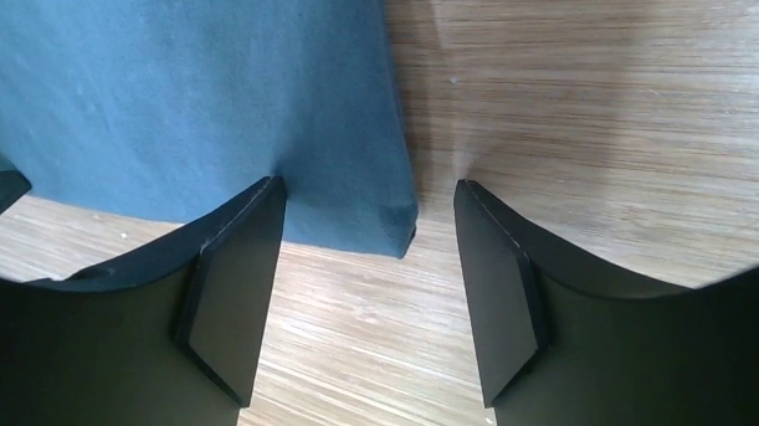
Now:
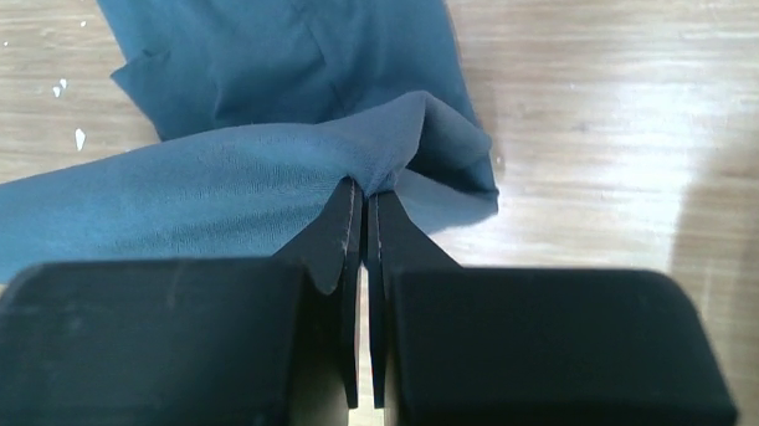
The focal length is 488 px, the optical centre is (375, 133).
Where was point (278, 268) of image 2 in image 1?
on the gripper
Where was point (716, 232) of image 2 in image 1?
out of view
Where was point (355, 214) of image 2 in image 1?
on the gripper
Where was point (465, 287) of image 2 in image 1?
on the gripper
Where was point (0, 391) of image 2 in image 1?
on the gripper
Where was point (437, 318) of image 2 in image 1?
on the gripper
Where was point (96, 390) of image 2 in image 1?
on the gripper
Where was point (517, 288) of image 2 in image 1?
on the gripper
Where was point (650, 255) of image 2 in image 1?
out of view
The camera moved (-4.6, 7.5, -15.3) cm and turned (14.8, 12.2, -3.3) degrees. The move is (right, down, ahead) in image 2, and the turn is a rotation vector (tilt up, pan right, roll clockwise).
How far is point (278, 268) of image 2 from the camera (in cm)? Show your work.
Same point in image 1: it moves with the camera, so can't triangulate
Estimated depth ≈ 3.6 cm
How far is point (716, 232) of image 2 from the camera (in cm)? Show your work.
Same point in image 1: out of view, so can't triangulate
Estimated depth ≈ 26.6 cm
